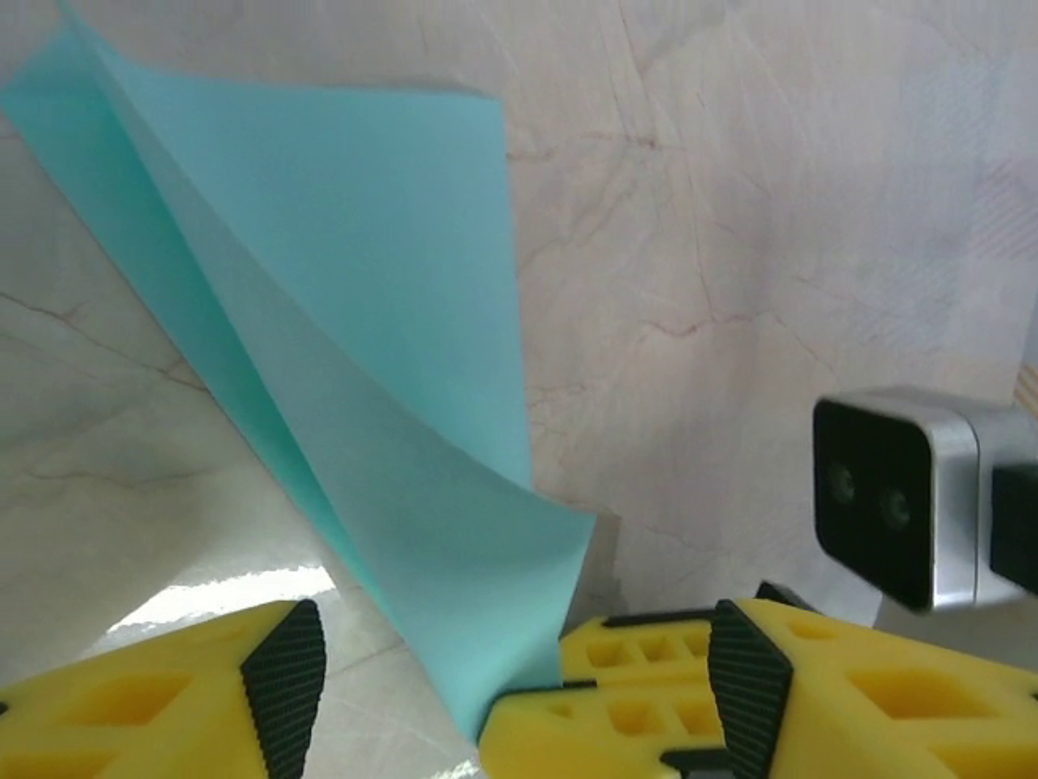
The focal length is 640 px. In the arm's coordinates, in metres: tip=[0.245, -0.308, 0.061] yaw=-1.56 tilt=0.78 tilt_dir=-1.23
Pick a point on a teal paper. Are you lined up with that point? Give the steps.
Teal paper: pixel (312, 236)
Spot straight below the gripper: (392, 557)
Gap right in the image ≈ -0.006 m
Gap up in the image ≈ 0.057 m
Image right, in the arm's axes = (cos(yaw), sin(yaw)) = (cos(-1.56), sin(-1.56)) = (0.011, -1.000)
Image up, in the arm's axes = (-sin(yaw), cos(yaw)) = (1.000, 0.011)
Move = gap right × image right + gap up × image up = -0.006 × (0.011, -1.000) + 0.057 × (1.000, 0.011) = (0.057, 0.007) m
Target = tip + move = (0.245, -0.308) + (0.057, 0.007) = (0.302, -0.301) m
Length of the move = √(0.057² + 0.007²) = 0.057 m
Lined up (within 0.02 m)? 0.057 ≥ 0.02, so no
